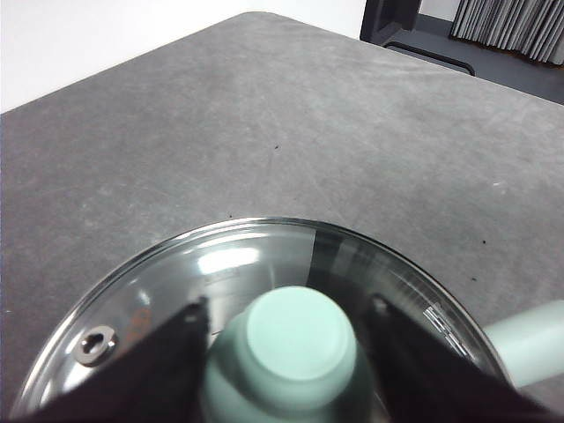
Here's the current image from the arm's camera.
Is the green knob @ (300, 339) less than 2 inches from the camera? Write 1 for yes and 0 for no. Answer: 0
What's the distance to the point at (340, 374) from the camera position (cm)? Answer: 9.2
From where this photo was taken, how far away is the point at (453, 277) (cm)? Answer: 35.5
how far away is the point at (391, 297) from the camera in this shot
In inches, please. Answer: 6.7
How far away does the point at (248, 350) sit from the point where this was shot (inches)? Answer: 3.5
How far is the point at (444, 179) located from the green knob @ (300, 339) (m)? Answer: 0.405
